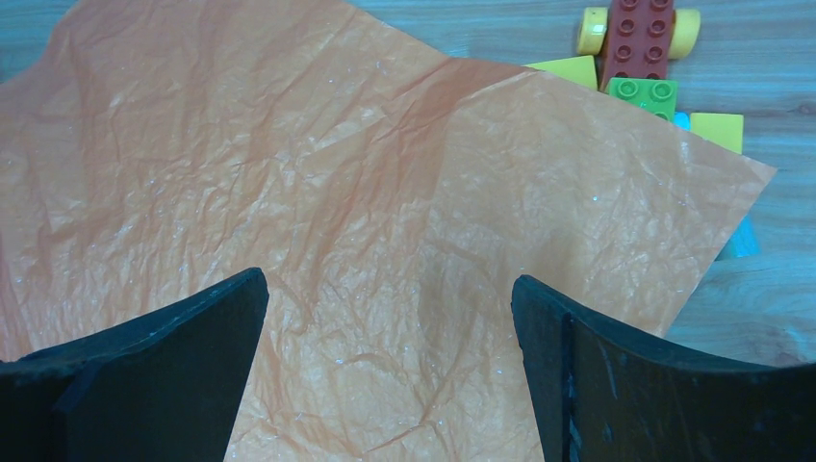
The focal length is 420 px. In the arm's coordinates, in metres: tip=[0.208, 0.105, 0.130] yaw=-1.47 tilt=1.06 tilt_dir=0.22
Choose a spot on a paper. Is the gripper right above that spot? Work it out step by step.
Paper: at (239, 134)
Spot straight below the gripper: (429, 287)
Gap right in the picture ≈ -0.148 m
Gap up in the picture ≈ 0.117 m
Picture right, in the arm's axes = (cos(yaw), sin(yaw)) = (cos(-1.47), sin(-1.47)) = (0.101, -0.995)
Picture up, in the arm's axes = (-sin(yaw), cos(yaw)) = (0.995, 0.101)
Move = gap right * picture right + gap up * picture up = -0.148 * (0.101, -0.995) + 0.117 * (0.995, 0.101) = (0.101, 0.159) m
Goal = tip + move = (0.208, 0.105) + (0.101, 0.159) = (0.309, 0.264) m
Distance to move = sqrt(0.101^2 + 0.159^2) = 0.188 m
Lined up (within 0.02 m)? 0.188 >= 0.02, so no
